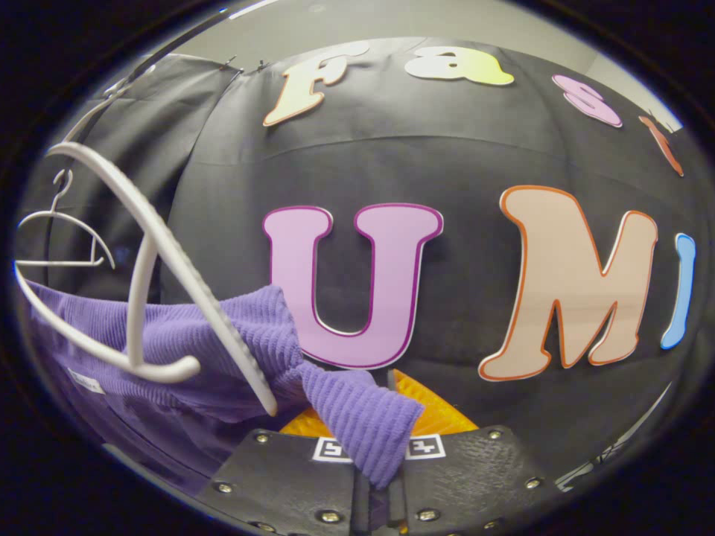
<question>Where along the depth axis is the point at (339, 150), counting from the camera? Use metres.</question>
<answer>~0.371 m</answer>
<question>distance camera the purple garment at (210, 350)
Use metres.</question>
<answer>~0.100 m</answer>
<question>Between the point at (362, 249) and the point at (436, 410), which is at greater depth?</question>
<answer>the point at (362, 249)</answer>
<question>Between the purple garment at (210, 350) and the point at (362, 249), what's the distance? Use metres.</question>
<answer>~0.284 m</answer>
<question>What distance separates the point at (339, 150) from the point at (461, 420)? Use metres.</question>
<answer>~0.436 m</answer>
<question>Please determine how far apart the point at (386, 170) and the point at (421, 199) are. Use metres.</question>
<answer>~0.078 m</answer>
<question>Estimate how far from the lens the point at (386, 170) is. Use metres.</question>
<answer>~0.338 m</answer>
<question>How far apart, point to point, are the point at (436, 410) and the point at (277, 365)? Use metres.</question>
<answer>~0.076 m</answer>
